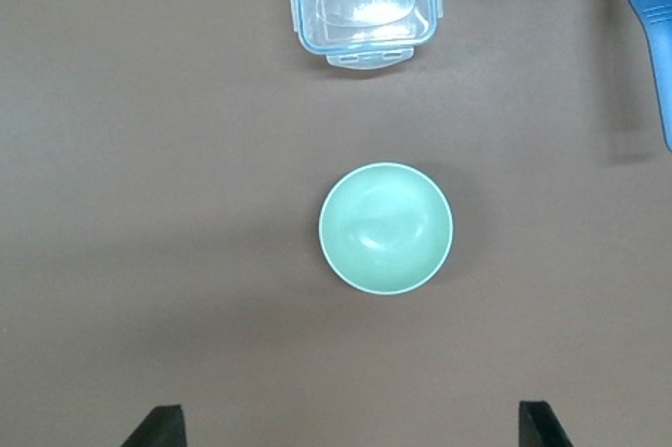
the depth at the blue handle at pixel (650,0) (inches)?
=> About 20.2 in
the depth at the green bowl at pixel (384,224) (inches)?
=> About 24.3 in
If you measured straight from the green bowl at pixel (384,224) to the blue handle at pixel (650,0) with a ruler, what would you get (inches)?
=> About 13.1 in
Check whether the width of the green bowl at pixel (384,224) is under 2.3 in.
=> No
